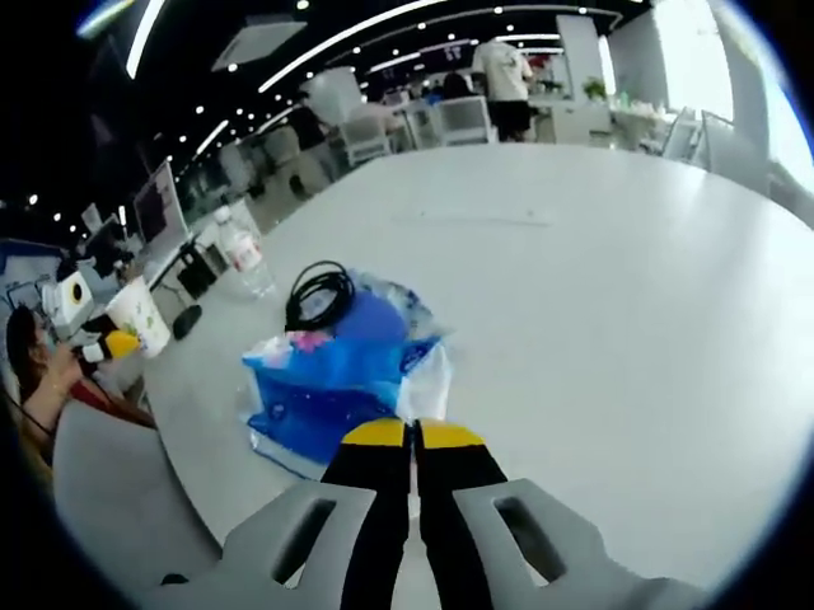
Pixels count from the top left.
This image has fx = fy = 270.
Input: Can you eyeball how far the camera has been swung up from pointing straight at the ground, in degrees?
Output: 49
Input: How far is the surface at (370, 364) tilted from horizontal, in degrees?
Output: 17
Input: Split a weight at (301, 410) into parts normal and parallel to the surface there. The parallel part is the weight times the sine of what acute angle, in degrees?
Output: 48
